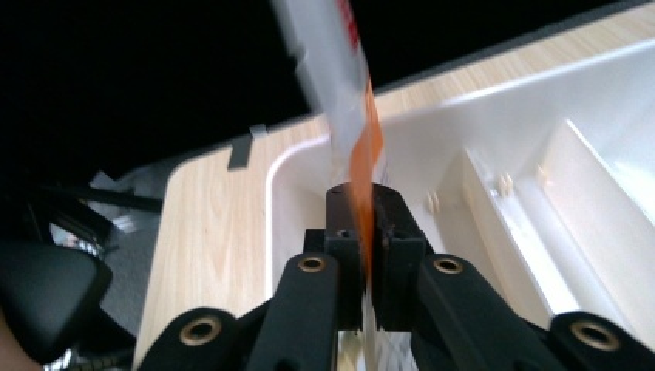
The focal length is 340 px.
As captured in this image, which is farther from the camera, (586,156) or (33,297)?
(33,297)

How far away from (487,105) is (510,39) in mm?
997

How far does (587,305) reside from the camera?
18.6 centimetres

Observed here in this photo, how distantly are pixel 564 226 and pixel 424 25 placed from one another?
0.843 meters

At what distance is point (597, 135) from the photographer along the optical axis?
0.213 meters

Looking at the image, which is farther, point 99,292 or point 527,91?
point 99,292

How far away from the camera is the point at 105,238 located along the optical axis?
4.135 ft

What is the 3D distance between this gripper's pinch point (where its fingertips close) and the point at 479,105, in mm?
116

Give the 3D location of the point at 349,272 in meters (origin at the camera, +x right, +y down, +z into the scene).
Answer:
(0.005, 0.020, 0.077)

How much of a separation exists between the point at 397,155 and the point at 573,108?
0.340 feet

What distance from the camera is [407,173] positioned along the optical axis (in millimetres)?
222

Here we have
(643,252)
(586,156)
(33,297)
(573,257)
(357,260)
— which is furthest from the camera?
(33,297)

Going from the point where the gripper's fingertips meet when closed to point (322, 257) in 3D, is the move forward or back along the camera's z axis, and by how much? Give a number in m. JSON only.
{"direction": "back", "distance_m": 0.040}

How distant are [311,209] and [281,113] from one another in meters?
0.884

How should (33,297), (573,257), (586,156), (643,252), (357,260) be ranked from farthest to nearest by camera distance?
(33,297) → (573,257) → (586,156) → (643,252) → (357,260)

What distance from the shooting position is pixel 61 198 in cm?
111.4

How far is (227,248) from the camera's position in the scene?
28.7 cm

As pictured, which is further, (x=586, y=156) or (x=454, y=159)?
(x=454, y=159)

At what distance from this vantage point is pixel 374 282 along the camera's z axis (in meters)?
0.082

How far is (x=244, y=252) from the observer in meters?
0.279

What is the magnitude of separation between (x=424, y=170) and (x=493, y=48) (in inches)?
38.85

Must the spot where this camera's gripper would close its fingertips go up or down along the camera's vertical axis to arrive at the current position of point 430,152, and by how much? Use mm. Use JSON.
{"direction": "up", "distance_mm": 27}

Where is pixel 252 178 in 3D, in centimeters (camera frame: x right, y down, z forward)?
(-7.2, -0.6, 32.7)

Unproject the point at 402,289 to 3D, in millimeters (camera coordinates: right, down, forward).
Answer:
(17, 24, 76)

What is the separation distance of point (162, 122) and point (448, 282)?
3.751 ft

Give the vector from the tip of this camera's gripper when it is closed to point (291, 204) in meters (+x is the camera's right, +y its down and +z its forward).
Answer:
(-0.030, 0.005, 0.086)

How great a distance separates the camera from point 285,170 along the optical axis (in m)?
0.196
